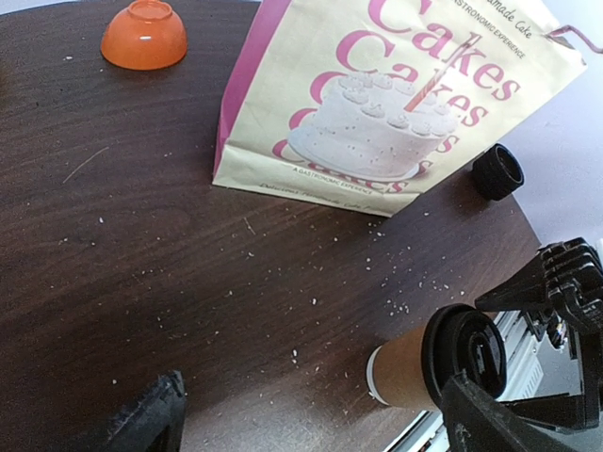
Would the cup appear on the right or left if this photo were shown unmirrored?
Right

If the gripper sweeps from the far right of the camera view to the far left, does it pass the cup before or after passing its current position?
Before

